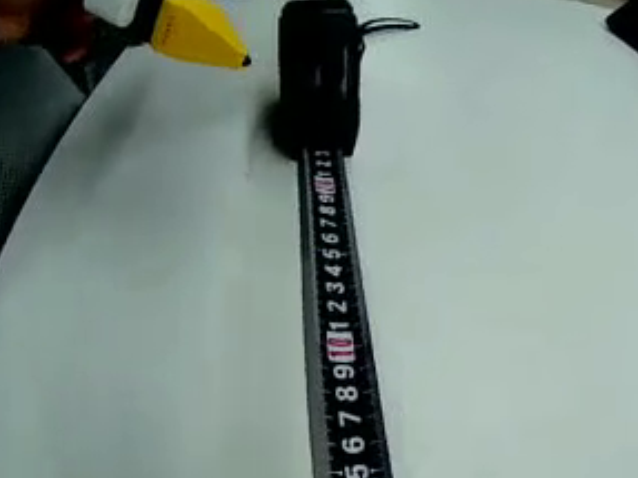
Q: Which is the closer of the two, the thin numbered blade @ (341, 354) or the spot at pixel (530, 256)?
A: The thin numbered blade @ (341, 354).
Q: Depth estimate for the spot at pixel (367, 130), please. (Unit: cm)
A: Approximately 30.0 centimeters.
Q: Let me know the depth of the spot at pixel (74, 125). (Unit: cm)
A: Approximately 35.8 centimeters.
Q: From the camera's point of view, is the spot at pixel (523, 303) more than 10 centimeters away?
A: Yes.
